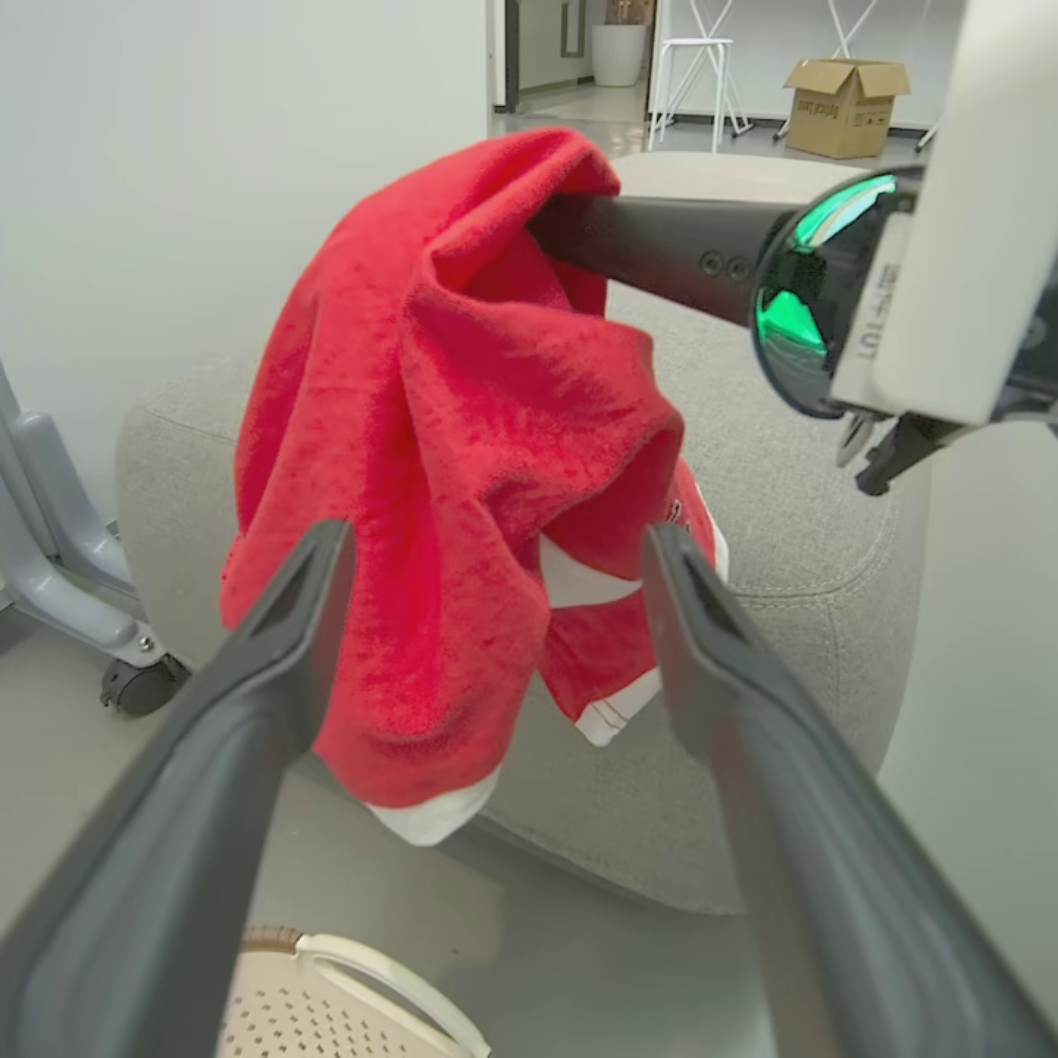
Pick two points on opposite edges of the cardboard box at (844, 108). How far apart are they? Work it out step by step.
Actual size ≈ 39.9 cm
Endpoints: (792, 107), (893, 110)
Size in pixels = sqrt((893 - 792)^2 + (110 - 107)^2) = 101 px
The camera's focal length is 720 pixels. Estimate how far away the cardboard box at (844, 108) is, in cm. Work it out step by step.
Distance from the camera = focal length * actual size / size in pixels = 720 * 39.9 / 101 = 284.4 cm
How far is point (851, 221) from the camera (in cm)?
13.3
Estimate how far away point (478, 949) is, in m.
0.517
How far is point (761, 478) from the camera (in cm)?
38.3
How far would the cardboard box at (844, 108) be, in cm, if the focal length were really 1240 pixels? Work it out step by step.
Distance from the camera = focal length * actual size / size in pixels = 1240 * 39.9 / 101 = 489.9 cm
